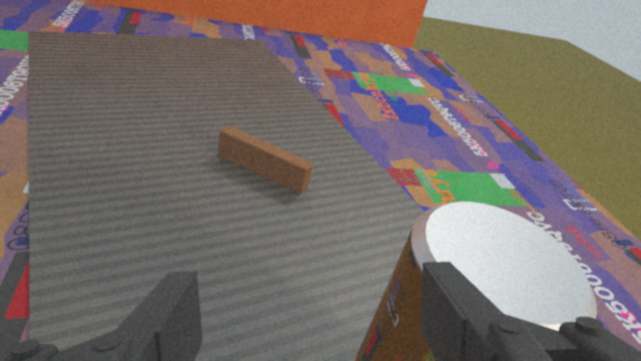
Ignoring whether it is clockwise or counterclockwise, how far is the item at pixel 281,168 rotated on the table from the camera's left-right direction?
26 deg.
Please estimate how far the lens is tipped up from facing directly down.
56 deg.
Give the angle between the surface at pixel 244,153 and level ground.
90 deg.
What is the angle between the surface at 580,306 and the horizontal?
0 deg.
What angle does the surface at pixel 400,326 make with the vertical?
0 deg.
